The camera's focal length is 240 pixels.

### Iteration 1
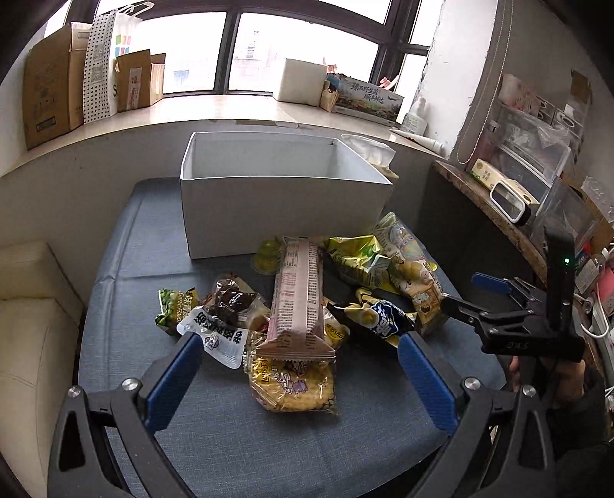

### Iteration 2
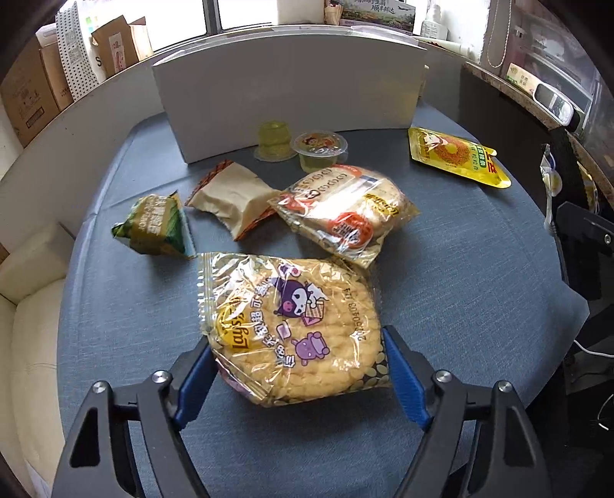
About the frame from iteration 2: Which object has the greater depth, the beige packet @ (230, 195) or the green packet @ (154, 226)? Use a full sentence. Comparing how far the beige packet @ (230, 195) and the green packet @ (154, 226) are from the camera, the farther is the beige packet.
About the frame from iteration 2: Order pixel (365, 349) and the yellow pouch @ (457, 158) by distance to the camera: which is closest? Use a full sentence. Comparing how far pixel (365, 349) and the yellow pouch @ (457, 158) are from the camera, the nearer is pixel (365, 349).
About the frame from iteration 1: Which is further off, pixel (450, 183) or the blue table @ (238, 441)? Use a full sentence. Comparing pixel (450, 183) with the blue table @ (238, 441), the object at greater depth is pixel (450, 183).
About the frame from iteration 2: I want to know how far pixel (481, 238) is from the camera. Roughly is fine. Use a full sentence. Along the camera's viewing axis, pixel (481, 238) is 162 millimetres out.
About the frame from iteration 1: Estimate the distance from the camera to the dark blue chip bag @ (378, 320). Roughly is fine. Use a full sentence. The dark blue chip bag @ (378, 320) appears at a camera distance of 227 millimetres.
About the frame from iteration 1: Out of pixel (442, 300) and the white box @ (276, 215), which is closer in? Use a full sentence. Measured from the camera, the closer of pixel (442, 300) and the white box @ (276, 215) is pixel (442, 300).
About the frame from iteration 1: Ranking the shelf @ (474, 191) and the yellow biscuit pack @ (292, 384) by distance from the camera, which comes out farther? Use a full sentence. Of the shelf @ (474, 191) and the yellow biscuit pack @ (292, 384), the one farther from the camera is the shelf.
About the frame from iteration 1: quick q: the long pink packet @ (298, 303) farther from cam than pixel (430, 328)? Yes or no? No
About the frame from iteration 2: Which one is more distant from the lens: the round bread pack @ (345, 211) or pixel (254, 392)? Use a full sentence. Of the round bread pack @ (345, 211) and pixel (254, 392), the more remote from the camera is the round bread pack @ (345, 211).
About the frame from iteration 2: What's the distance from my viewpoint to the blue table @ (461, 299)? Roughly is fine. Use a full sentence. The blue table @ (461, 299) has a depth from the camera of 137 millimetres.
